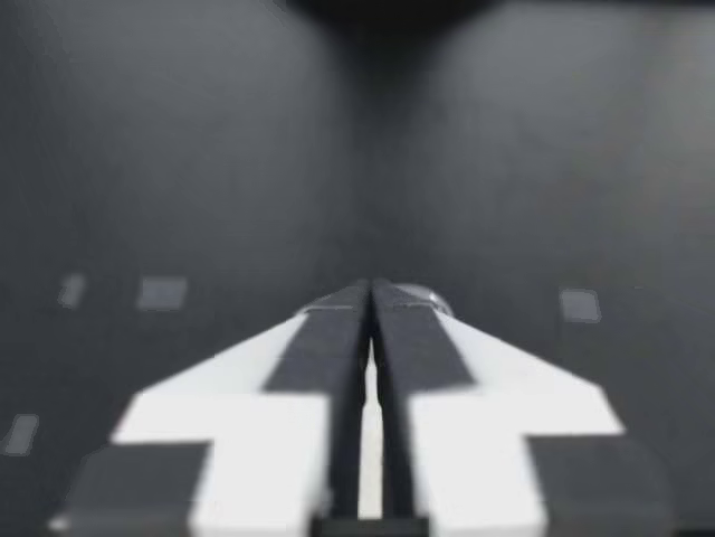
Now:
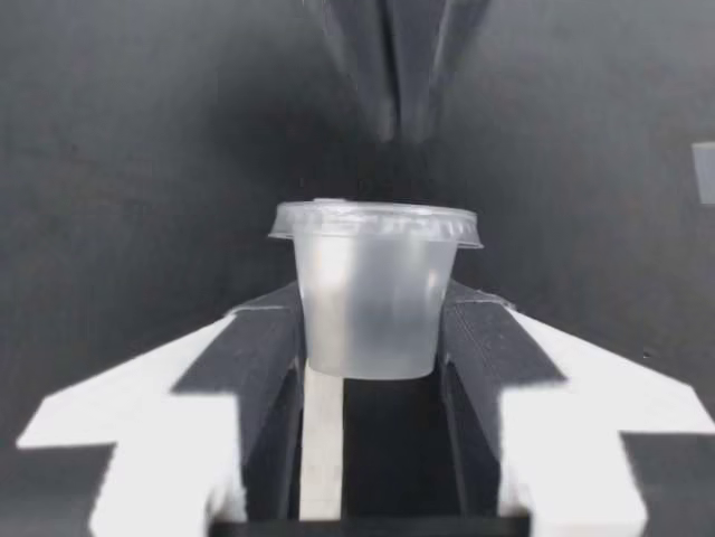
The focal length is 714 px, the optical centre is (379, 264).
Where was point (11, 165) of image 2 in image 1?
[218, 300]
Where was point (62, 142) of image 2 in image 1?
[243, 290]
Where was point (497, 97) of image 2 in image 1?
[459, 271]
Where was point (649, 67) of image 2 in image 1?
[536, 257]
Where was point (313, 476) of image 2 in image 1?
[368, 441]
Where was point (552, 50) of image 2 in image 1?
[486, 250]
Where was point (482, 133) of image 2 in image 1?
[451, 287]
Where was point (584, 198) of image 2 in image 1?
[503, 317]
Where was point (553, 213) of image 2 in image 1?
[487, 324]
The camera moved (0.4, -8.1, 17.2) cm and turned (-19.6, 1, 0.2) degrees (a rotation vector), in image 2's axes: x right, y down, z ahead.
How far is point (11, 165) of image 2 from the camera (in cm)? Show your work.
In image 1: (218, 300)
Lens distortion: small
Corrected for the turn = (218, 300) rotated by (19.6, -1, -0.2) degrees = (197, 50)
Shift in x = 197 - 11 = 186 px
Pixels from centre = 197 - 379 = -182 px
Depth = (focal length * move right - pixels from centre * move ahead) / shift = (714 * 0.4 - (-182) * 17.2) / 186 = (285.6 - (-3130.4)) / 186 = 3416 / 186 = 18.4 cm
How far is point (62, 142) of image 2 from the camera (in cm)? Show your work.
In image 1: (243, 290)
Lens distortion: small
Corrected for the turn = (243, 290) rotated by (19.6, -1, -0.2) degrees = (223, 39)
Shift in x = 223 - 62 = 161 px
Pixels from centre = 223 - 379 = -156 px
Depth = (focal length * move right - pixels from centre * move ahead) / shift = (714 * 0.4 - (-156) * 17.2) / 161 = (285.6 - (-2683.2)) / 161 = 2968.8 / 161 = 18.4 cm
